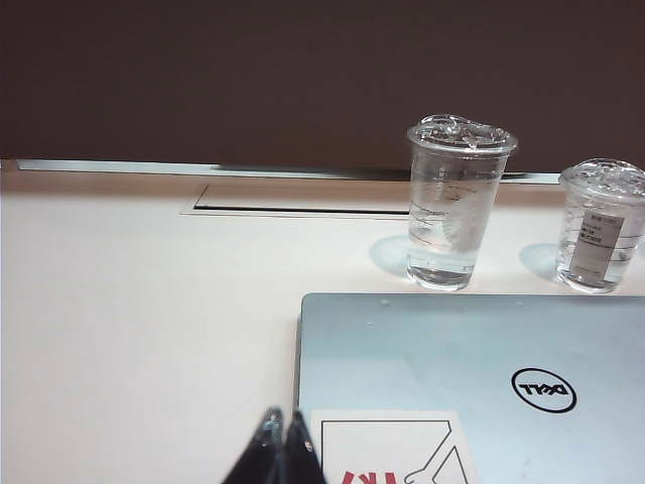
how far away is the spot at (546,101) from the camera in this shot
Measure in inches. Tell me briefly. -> Depth: 26.8 inches.
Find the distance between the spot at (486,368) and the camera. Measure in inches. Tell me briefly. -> About 12.7 inches from the camera.
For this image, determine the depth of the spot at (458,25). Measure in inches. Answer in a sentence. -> That's 24.6 inches.
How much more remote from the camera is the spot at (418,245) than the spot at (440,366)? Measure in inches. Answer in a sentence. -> The gap is 4.6 inches.
